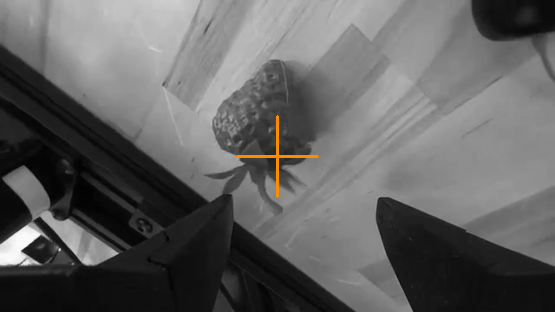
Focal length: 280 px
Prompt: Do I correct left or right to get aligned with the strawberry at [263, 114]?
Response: left

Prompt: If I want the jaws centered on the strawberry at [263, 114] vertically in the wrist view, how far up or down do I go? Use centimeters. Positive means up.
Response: 3.8

